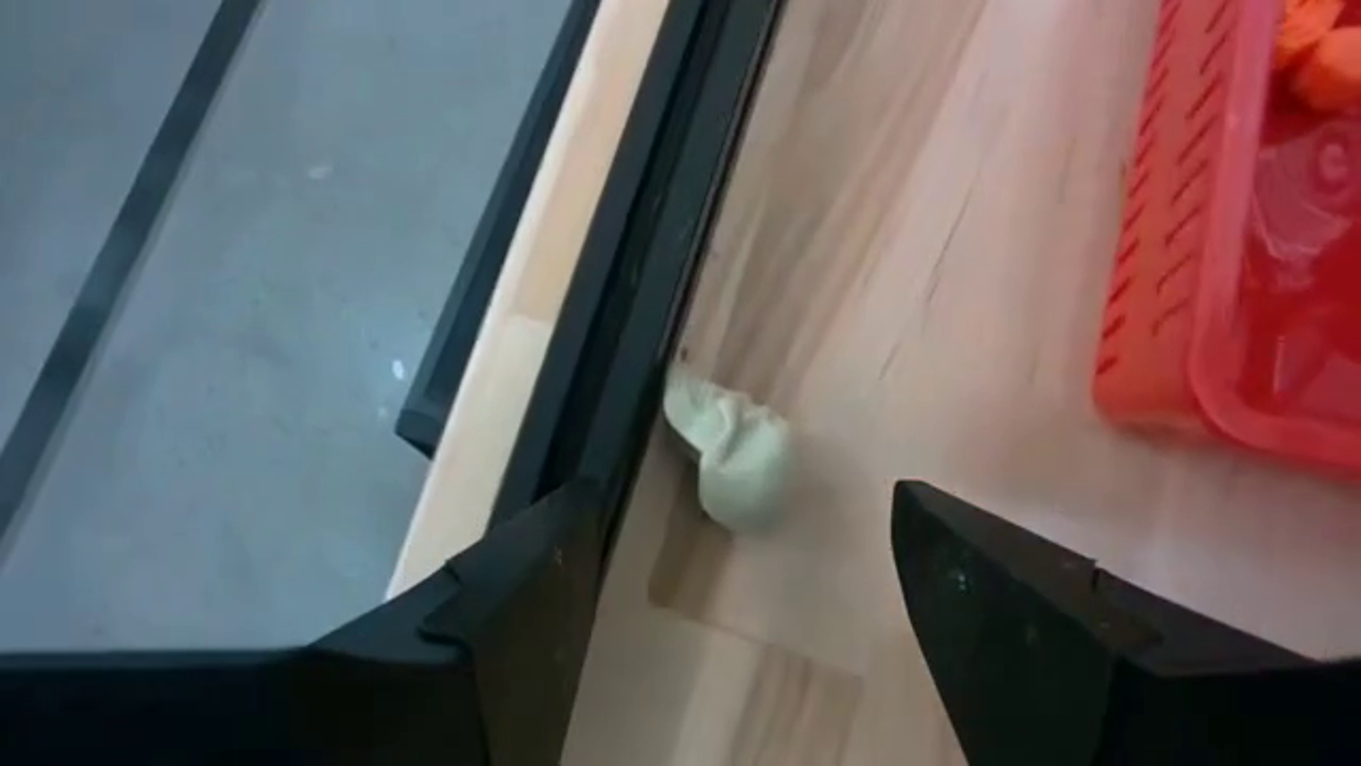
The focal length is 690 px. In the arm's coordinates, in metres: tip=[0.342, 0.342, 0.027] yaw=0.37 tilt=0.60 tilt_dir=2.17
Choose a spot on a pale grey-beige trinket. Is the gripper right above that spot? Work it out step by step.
Pale grey-beige trinket: pixel (730, 452)
Where the gripper would land: (757, 516)
Offset right in the picture: about -0.004 m
Offset up in the picture: about 0.011 m
Picture right, in the arm's axes = (cos(yaw), sin(yaw)) = (cos(0.37), sin(0.37)) = (0.932, 0.362)
Picture up, in the arm's axes = (-sin(yaw), cos(yaw)) = (-0.362, 0.932)
Move = offset right * picture right + offset up * picture up = -0.004 * (0.932, 0.362) + 0.011 * (-0.362, 0.932) = (-0.008, 0.009) m
Goal = tip + move = (0.342, 0.342) + (-0.008, 0.009) = (0.334, 0.351) m
Length of the move = sqrt((-0.008)^2 + 0.009^2) = 0.012 m
Lined up (within 0.02 m)? 0.012 < 0.02, so yes
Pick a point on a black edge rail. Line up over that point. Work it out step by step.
Black edge rail: pixel (670, 254)
Where the gripper would land: (757, 516)
Offset right in the picture: about -0.014 m
Offset up in the picture: about 0.047 m
Picture right, in the arm's axes = (cos(yaw), sin(yaw)) = (cos(0.37), sin(0.37)) = (0.932, 0.362)
Picture up, in the arm's axes = (-sin(yaw), cos(yaw)) = (-0.362, 0.932)
Move = offset right * picture right + offset up * picture up = -0.014 * (0.932, 0.362) + 0.047 * (-0.362, 0.932) = (-0.030, 0.039) m
Goal = tip + move = (0.342, 0.342) + (-0.030, 0.039) = (0.312, 0.381) m
Length of the move = sqrt((-0.030)^2 + 0.039^2) = 0.049 m
Lined up before moving (within 0.02 m)? 0.049 >= 0.02, so no
